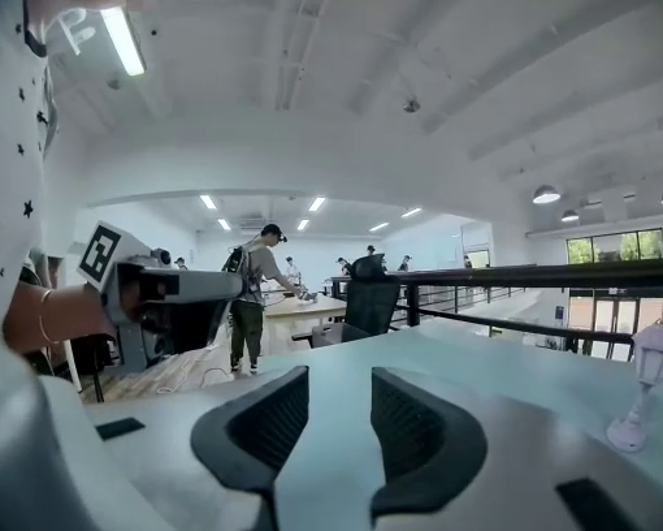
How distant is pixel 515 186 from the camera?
3.92m

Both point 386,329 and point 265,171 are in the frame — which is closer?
point 386,329

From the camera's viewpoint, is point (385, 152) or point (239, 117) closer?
point (239, 117)

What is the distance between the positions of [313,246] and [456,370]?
4797 mm

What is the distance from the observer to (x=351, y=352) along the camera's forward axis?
65.4 cm

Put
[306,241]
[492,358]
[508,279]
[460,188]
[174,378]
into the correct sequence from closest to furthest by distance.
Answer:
[492,358] < [508,279] < [174,378] < [460,188] < [306,241]

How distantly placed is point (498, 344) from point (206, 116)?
347.6 cm

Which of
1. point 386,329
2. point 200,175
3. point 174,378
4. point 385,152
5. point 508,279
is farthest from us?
point 385,152

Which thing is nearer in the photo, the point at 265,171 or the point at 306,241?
the point at 265,171

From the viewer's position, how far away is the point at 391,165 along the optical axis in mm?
2861

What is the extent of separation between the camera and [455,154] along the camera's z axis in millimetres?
3320

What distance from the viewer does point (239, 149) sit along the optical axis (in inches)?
85.34

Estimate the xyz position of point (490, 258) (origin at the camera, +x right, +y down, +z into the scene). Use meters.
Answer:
(4.082, -0.198, 4.161)

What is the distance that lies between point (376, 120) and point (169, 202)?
498.3cm

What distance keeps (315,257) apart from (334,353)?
4.54 meters

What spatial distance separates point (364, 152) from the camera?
2.70 m

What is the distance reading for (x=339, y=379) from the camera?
0.48m

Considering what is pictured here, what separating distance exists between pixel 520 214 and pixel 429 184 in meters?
4.13

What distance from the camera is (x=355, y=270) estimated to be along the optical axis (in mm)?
1348

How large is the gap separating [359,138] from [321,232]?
2.74 meters

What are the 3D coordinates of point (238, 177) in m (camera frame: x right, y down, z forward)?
(-1.143, -1.070, 2.186)

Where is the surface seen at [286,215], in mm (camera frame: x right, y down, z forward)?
(-1164, -1291, 4952)

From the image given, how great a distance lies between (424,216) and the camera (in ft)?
15.56
